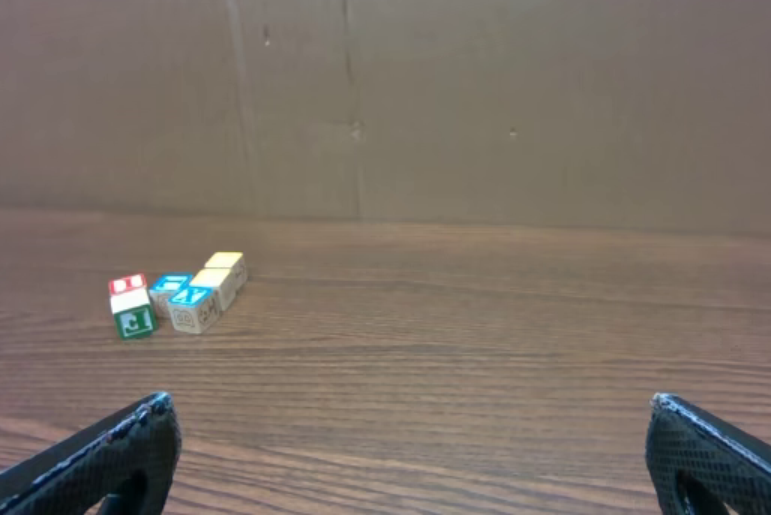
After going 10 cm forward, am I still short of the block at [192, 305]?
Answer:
Yes.
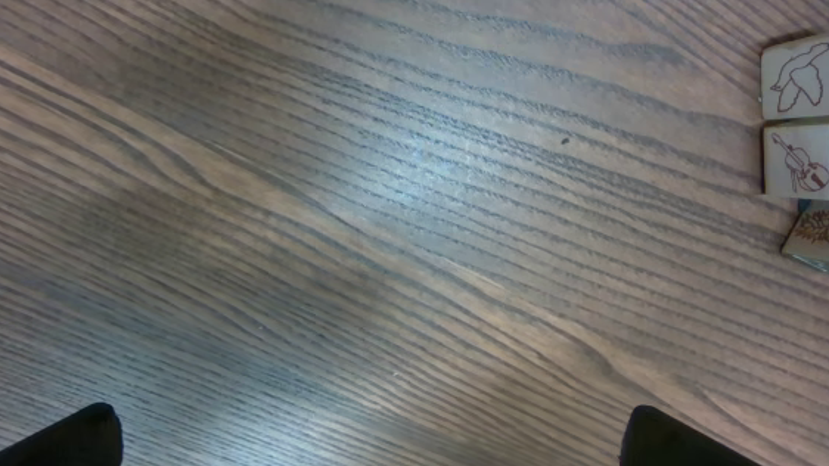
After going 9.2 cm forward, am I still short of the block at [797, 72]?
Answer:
Yes.
